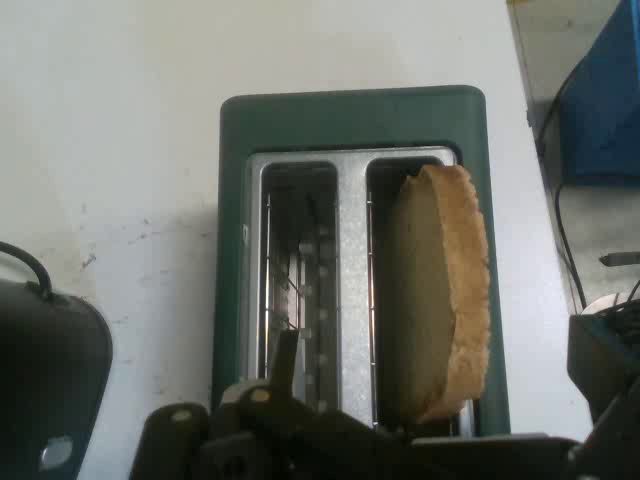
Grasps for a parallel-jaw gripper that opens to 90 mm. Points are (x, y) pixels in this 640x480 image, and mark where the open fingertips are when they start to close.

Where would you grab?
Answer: [[398, 284], [504, 282]]

